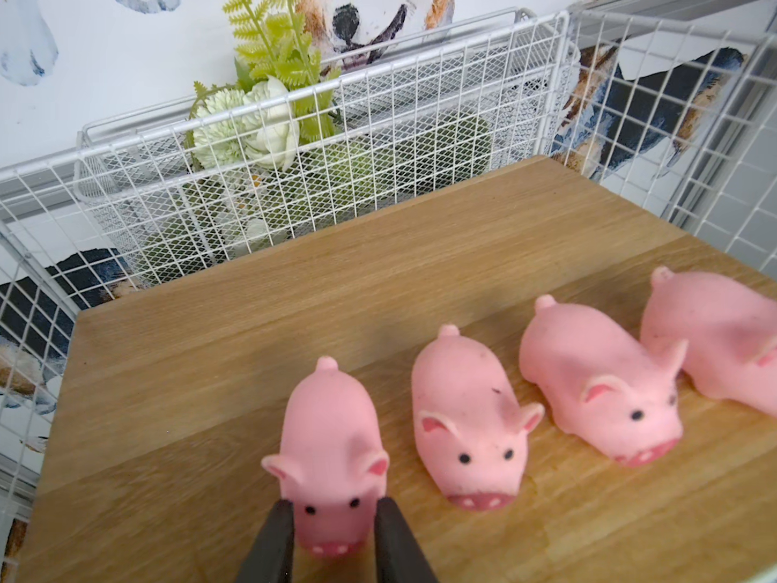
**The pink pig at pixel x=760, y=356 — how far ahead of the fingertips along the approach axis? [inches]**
0.8 inches

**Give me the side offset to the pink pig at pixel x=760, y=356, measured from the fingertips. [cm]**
11.5 centimeters right

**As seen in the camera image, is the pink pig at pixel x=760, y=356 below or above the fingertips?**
above

